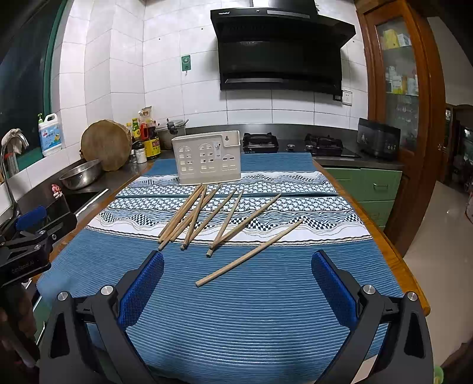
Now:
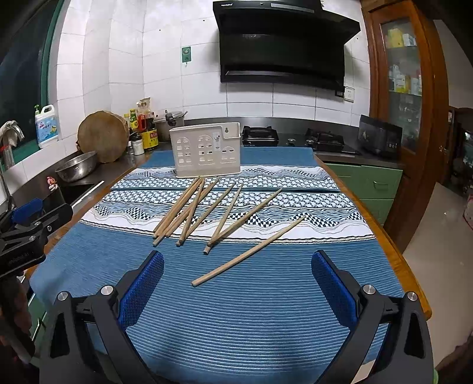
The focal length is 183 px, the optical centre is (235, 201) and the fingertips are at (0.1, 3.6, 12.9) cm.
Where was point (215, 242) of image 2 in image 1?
[217, 246]
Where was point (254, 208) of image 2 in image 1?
[254, 213]
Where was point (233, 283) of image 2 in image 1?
[234, 283]
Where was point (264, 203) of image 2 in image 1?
[263, 208]
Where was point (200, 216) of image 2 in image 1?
[203, 221]
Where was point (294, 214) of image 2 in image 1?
[293, 217]
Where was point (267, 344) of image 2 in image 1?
[267, 339]
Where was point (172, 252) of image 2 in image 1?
[177, 255]
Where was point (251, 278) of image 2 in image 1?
[252, 279]
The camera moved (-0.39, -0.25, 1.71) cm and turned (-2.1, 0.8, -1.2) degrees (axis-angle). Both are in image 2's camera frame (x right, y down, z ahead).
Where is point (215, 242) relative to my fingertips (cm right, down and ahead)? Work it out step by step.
In image 1: (217, 246)
Lens distortion: small
Without the rotation = (217, 246) rotated by (2.1, -0.8, 1.2) degrees = (214, 239)
Parallax in y = 239 - 242 = -3 px, too small to triangulate
Depth ~ 29.2 cm
Right of the camera ~ -3.3 cm
Down from the camera ~ 6.8 cm
From the fingertips = (right, down, depth) - fingertips = (-3.3, 6.8, 29.2) - (0.1, 3.6, 12.9) = (-3.4, 3.2, 16.3) cm
Between the fingers? no
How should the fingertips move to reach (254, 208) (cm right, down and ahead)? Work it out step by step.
In image 1: (254, 213)
Lens distortion: small
Without the rotation = (254, 213) rotated by (2.1, -0.8, 1.2) degrees = (251, 207)
Parallax in x = 251 - 254 = -3 px, too small to triangulate
Depth ~ 35.2 cm
Right of the camera ~ 3.6 cm
Down from the camera ~ 1.5 cm
From the fingertips = (right, down, depth) - fingertips = (3.6, 1.5, 35.2) - (0.1, 3.6, 12.9) = (3.5, -2.1, 22.3) cm
Between the fingers? no
